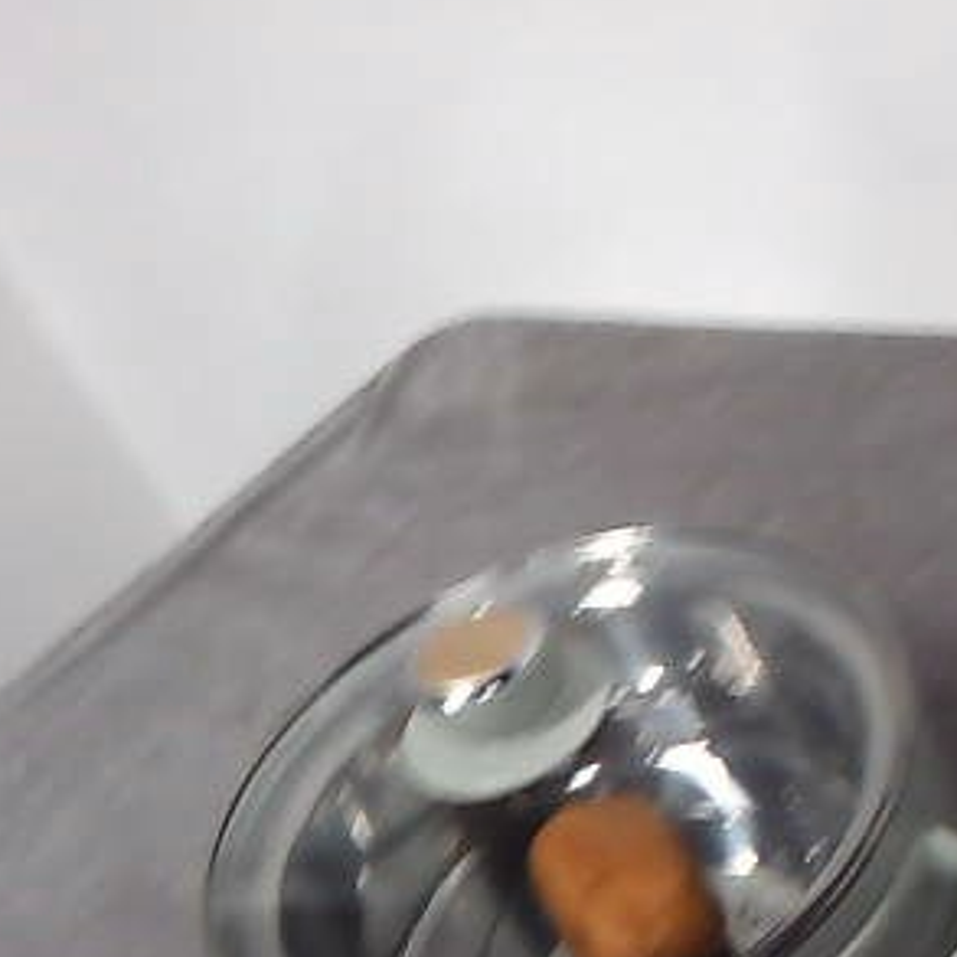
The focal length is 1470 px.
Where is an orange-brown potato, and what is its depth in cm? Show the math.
Location: (615, 876)
Edges: (563, 933), (690, 859)
Apparent size = √((690 − 563)² + (933 − 859)²) = 147 px
True size ≈ 4.9 cm
Distance from the camera = focal length × true size ÷ apparent size = 1470 × 4.9 ÷ 147 = 49.0 cm
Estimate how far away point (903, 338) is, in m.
0.88
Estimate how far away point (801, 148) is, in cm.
84.8
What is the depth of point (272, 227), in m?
1.19
